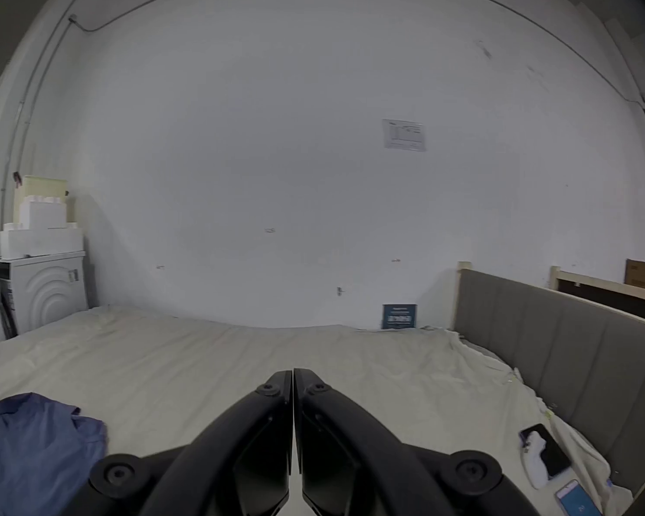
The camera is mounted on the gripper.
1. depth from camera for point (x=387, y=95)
109.7 centimeters
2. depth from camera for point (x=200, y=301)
117.8 centimeters
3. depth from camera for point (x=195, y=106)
109.6 centimeters
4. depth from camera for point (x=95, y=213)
114.1 centimeters
